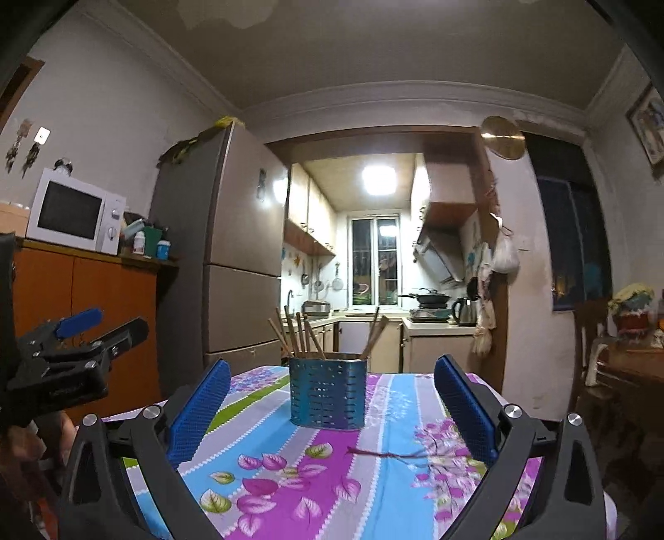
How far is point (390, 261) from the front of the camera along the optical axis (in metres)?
3.697

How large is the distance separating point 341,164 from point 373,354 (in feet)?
7.305

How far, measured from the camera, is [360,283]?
3.765 metres

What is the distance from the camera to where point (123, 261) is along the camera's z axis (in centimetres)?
73.4

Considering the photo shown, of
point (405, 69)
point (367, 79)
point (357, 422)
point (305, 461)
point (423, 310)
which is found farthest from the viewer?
point (423, 310)

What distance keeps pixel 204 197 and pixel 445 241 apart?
1.996 m

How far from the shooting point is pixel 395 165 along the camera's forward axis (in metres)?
2.360

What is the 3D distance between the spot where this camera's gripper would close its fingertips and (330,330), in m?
2.678

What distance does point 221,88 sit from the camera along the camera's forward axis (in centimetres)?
140.8

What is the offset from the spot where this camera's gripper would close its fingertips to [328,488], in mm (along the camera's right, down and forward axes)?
(-4, 219, 114)

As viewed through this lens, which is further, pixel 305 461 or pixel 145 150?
pixel 145 150

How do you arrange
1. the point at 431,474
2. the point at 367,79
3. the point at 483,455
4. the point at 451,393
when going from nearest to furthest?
the point at 483,455, the point at 451,393, the point at 431,474, the point at 367,79

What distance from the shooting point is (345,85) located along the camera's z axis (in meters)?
1.497

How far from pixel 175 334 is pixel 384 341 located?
2.487 meters

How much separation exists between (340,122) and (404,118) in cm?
44.8

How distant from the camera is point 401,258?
11.869 feet

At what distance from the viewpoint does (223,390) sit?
10.2cm

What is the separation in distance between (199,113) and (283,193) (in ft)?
3.301

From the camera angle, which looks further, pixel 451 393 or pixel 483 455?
pixel 451 393

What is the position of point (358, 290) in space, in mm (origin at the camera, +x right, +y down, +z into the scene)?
(411, 105, 3764)

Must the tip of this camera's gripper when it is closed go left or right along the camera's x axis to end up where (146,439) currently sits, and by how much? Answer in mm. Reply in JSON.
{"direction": "left", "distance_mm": 57}

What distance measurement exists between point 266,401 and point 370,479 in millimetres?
350

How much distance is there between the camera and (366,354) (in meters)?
0.440

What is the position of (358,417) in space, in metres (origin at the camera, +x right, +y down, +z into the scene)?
(0.052, 0.247, 0.425)

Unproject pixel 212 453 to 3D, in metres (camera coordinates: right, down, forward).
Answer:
(-0.180, 0.261, 0.297)

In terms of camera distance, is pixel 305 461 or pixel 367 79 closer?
pixel 305 461

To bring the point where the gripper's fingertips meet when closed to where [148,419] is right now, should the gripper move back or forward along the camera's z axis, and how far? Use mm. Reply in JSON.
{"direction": "back", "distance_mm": 70}
